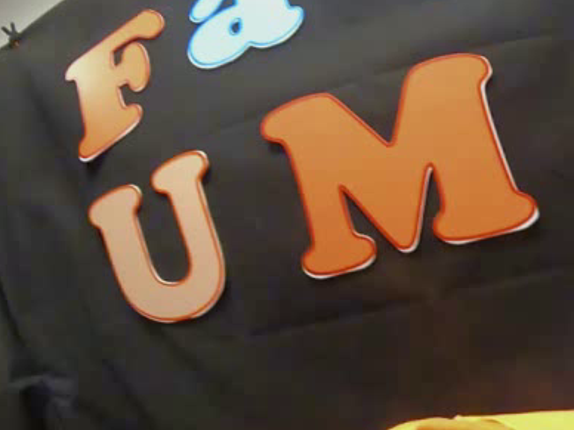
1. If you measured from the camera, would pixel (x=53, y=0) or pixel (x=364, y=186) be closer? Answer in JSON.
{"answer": "pixel (x=364, y=186)"}
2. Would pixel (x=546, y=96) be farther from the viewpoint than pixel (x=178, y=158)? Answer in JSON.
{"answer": false}
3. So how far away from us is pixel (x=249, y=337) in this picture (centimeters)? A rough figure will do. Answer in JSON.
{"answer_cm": 83}
